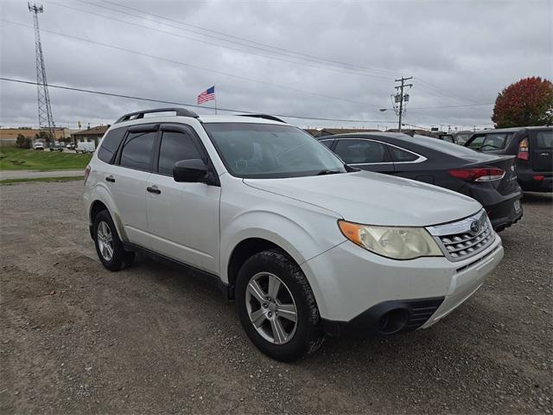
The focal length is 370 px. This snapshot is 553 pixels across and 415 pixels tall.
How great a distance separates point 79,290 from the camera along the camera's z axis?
396 cm

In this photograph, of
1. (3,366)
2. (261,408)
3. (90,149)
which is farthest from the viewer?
(90,149)

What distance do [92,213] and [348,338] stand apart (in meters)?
3.84

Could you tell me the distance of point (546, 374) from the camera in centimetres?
248

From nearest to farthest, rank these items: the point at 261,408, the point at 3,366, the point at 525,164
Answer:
1. the point at 261,408
2. the point at 3,366
3. the point at 525,164

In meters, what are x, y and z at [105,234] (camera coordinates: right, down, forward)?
(-2.10, 0.33, 4.55)

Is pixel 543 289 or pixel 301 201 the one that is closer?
pixel 301 201

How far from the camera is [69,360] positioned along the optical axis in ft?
8.81

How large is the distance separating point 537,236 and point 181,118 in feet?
18.0

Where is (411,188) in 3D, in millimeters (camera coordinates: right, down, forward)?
(1090, -157, 2984)

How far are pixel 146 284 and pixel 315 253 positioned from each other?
8.27 feet

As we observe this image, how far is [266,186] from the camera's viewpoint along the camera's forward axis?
9.03 feet

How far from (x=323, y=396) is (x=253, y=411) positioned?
0.45 metres

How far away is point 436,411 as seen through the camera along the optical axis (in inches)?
85.6

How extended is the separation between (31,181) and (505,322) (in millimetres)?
18222

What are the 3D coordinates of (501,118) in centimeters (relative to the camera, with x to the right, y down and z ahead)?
(2898, -1151, 4766)

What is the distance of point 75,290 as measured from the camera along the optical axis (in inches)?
155

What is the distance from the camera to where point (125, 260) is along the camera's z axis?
4508 mm

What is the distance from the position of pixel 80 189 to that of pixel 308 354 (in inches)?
500

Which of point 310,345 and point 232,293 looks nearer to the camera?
point 310,345

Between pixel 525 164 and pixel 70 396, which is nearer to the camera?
pixel 70 396

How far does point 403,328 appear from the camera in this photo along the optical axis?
7.23 ft

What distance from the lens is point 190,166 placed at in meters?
2.88
